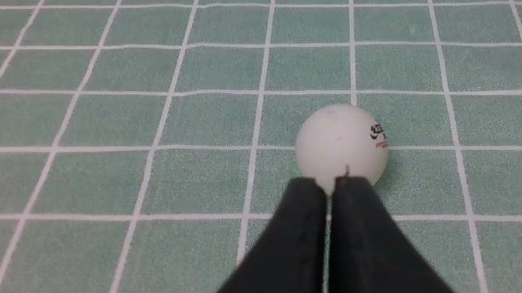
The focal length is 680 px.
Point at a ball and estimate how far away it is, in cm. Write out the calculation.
Pixel: (342, 138)
Endpoints: (296, 158), (385, 136)
Size in pixels = √((385 - 296)² + (158 - 136)²) = 92 px
Real size ≈ 3.8 cm
Distance from the camera = focal length × real size / size in pixels = 680 × 3.8 / 92 = 28.1 cm
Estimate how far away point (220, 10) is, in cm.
39.1
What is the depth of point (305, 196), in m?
0.104
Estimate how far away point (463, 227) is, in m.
0.271
